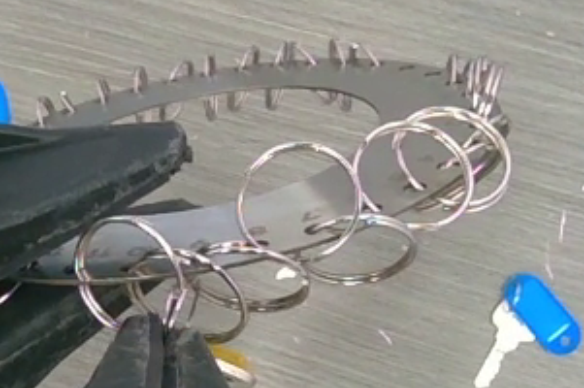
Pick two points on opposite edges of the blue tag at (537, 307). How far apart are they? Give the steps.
True size ≈ 4.9 cm
Edge pixels: (513, 278), (572, 350)
Size in pixels = √((572 − 513)² + (350 − 278)²) = 93 px
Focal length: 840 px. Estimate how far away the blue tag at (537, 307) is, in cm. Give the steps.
Depth = focal length × true size / size in pixels = 840 × 4.9 / 93 = 44.3 cm
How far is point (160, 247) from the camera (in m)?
0.158
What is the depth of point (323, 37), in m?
0.498
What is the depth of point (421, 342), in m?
0.461
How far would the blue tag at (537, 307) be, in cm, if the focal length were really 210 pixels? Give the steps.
Depth = focal length × true size / size in pixels = 210 × 4.9 / 93 = 11.1 cm
